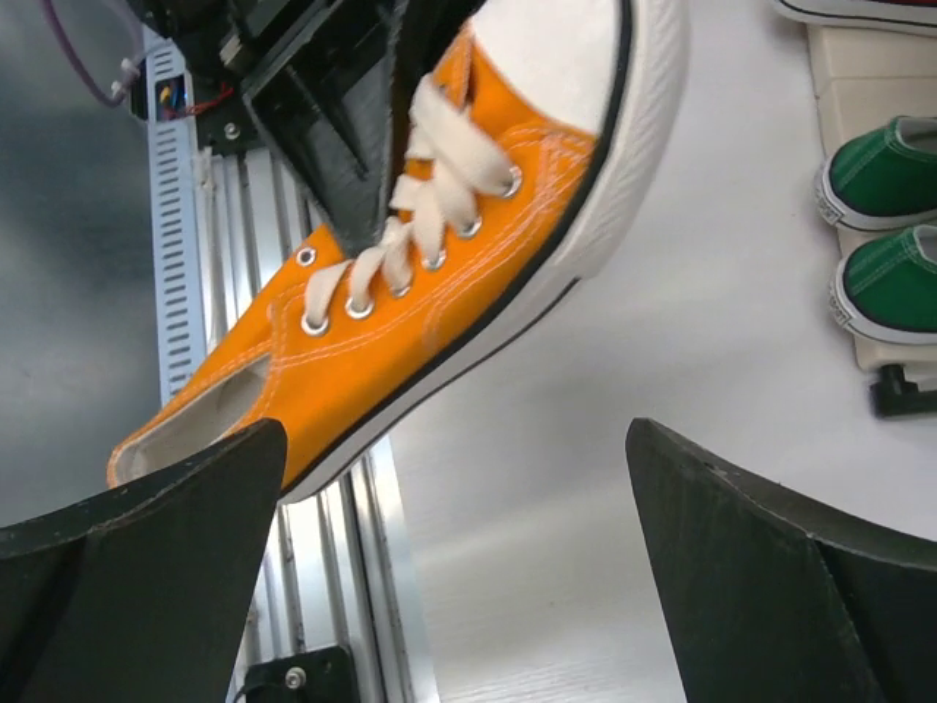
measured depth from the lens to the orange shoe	16.2 centimetres
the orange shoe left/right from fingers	1.7 centimetres right
